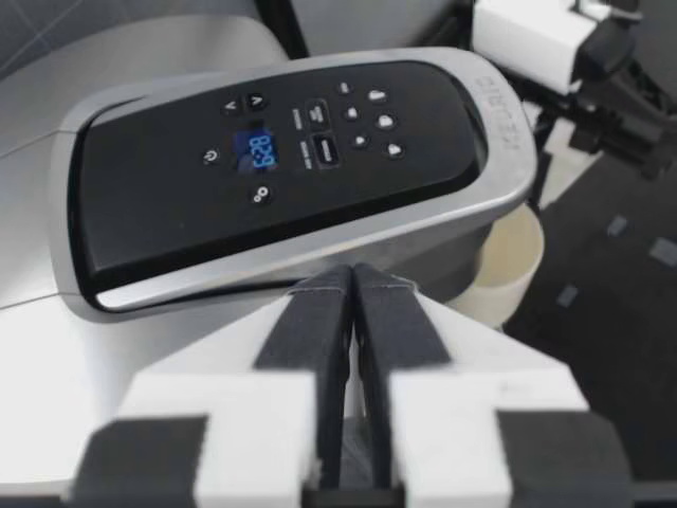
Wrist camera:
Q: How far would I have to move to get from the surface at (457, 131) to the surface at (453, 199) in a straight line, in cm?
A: 3.4 cm
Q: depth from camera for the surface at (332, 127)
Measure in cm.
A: 29.5 cm
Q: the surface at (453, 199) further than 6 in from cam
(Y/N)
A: Y
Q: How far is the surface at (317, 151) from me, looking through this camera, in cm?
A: 28.7 cm
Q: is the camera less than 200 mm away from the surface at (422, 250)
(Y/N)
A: N
